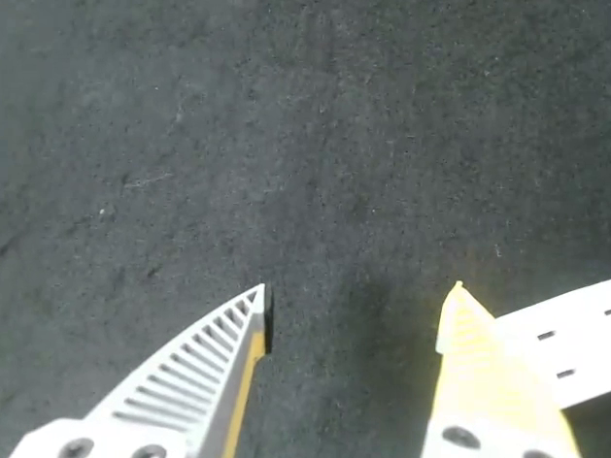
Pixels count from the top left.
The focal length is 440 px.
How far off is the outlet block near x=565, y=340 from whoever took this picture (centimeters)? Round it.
13 centimeters
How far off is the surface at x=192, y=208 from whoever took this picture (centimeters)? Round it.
18 centimeters
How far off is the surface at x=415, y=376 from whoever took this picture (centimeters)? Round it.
16 centimeters
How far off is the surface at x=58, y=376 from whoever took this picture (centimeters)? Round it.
17 centimeters
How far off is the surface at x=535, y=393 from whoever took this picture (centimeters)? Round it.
9 centimeters
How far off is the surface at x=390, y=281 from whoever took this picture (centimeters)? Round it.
16 centimeters
